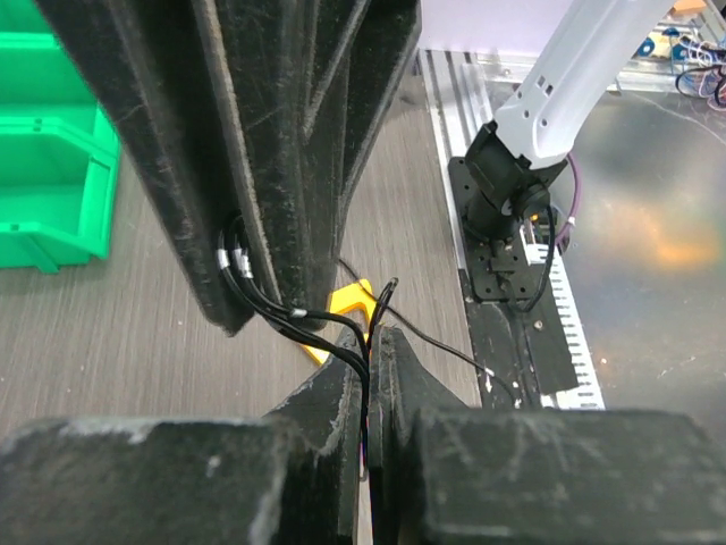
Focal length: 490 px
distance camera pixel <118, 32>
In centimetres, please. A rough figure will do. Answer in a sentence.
It's 7 cm away.
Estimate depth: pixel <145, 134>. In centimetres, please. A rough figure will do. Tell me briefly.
Roughly 8 cm.
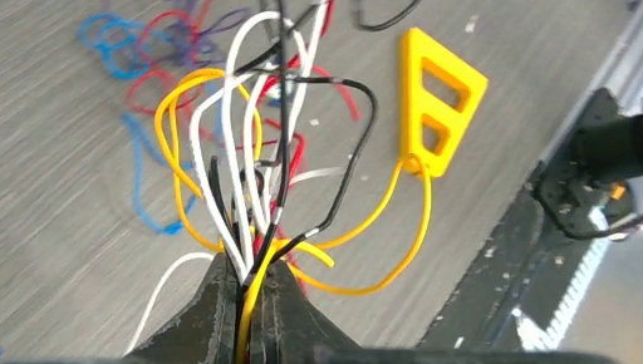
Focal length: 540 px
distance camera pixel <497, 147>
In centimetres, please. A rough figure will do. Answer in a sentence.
It's 56 cm away.
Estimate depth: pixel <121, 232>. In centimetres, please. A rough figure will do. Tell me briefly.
Roughly 33 cm.
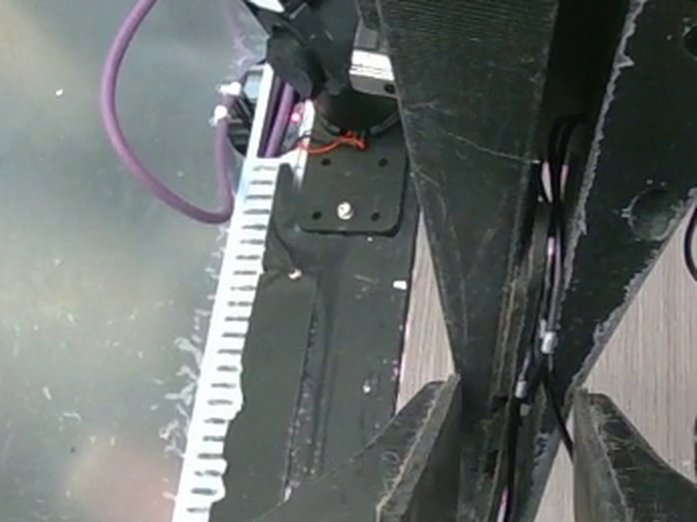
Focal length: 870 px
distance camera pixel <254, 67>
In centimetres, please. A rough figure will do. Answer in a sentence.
It's 67 cm away.
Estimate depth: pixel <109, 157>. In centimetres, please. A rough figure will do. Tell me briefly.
Roughly 67 cm.
